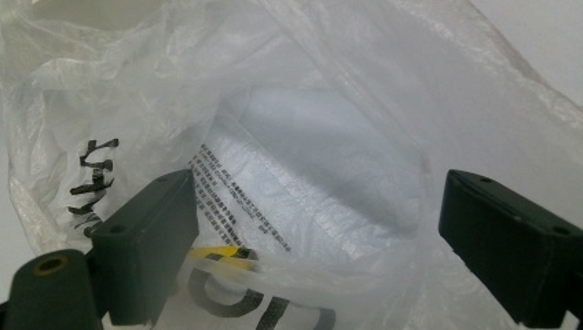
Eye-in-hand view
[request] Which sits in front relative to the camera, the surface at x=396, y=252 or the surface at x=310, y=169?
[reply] surface at x=396, y=252
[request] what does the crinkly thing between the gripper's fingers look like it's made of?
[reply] thin, see-through plastic
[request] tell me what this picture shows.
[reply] a gripper's two dark fingers are open over a crumpled, translucent plastic bag with black printing and a bit of yellow on it, lying on a pale surface.
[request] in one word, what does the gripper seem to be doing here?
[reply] grasping
